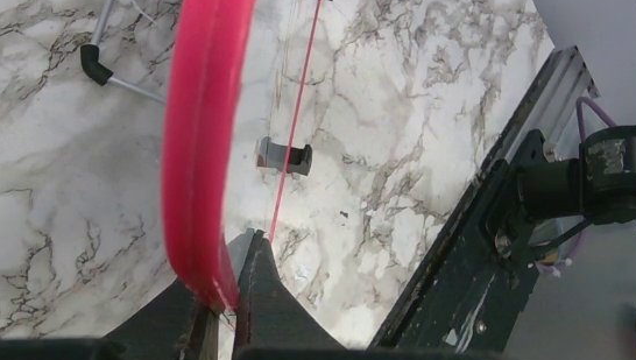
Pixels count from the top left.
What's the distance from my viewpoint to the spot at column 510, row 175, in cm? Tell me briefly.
59.7 cm, roughly.

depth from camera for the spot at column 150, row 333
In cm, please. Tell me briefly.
Roughly 7.6 cm from the viewpoint.

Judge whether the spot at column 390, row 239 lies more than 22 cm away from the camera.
Yes

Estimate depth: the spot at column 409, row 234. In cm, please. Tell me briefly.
Its depth is about 47.0 cm.

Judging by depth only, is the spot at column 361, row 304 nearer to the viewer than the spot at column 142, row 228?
No

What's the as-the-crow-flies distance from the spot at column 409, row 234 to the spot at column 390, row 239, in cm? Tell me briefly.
Close to 2.7 cm.

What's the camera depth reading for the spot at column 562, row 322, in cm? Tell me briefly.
Roughly 63.0 cm.

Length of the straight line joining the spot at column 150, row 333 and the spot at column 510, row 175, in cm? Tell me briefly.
I'd say 57.5 cm.

